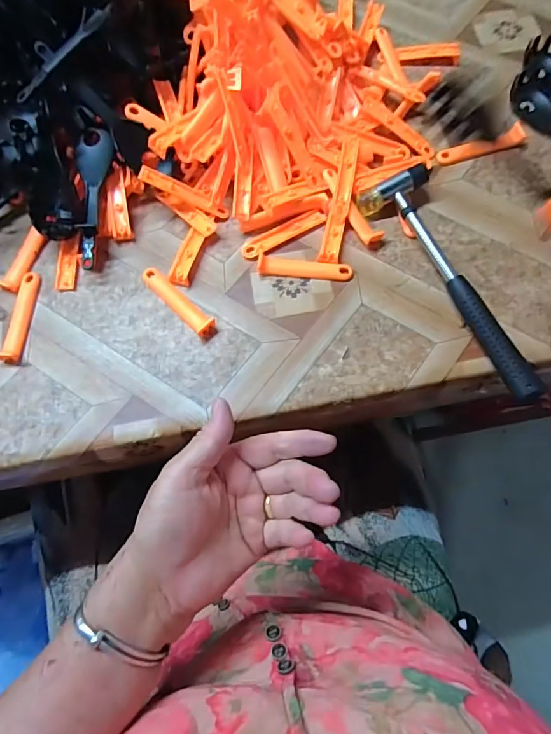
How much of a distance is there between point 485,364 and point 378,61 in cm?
31.9

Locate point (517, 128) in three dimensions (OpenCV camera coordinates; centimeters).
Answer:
(21.7, -21.4, 39.1)

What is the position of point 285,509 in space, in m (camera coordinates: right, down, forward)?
(0.007, 0.095, 0.289)

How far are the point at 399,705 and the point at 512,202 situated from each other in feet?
1.249

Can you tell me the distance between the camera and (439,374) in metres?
0.328

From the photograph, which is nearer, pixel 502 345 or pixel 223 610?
pixel 502 345

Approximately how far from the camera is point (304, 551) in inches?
18.17

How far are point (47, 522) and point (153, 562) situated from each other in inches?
10.24

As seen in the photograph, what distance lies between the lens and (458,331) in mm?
340

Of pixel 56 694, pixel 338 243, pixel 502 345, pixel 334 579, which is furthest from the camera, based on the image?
pixel 334 579

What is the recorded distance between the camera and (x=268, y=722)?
22.7 centimetres

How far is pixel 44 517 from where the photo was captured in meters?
0.452

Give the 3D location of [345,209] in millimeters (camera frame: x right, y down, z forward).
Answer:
(58, -131, 362)

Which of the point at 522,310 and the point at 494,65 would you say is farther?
the point at 494,65

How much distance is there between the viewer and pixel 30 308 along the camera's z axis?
0.347m

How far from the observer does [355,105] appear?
15.59 inches

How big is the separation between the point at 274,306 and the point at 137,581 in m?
0.213

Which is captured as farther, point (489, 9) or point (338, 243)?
point (489, 9)

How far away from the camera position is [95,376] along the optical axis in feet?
1.088

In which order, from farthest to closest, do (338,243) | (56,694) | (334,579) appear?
(334,579) → (338,243) → (56,694)

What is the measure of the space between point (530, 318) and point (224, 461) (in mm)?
260

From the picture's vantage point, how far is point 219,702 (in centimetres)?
24.7

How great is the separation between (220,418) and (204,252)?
0.159 metres
